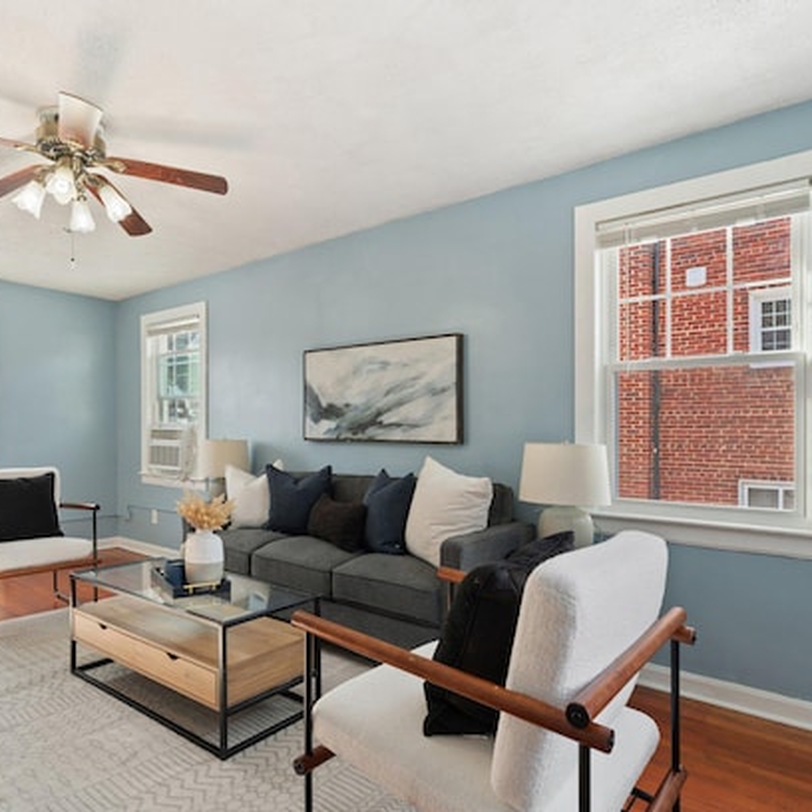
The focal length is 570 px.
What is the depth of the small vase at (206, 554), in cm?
271.3
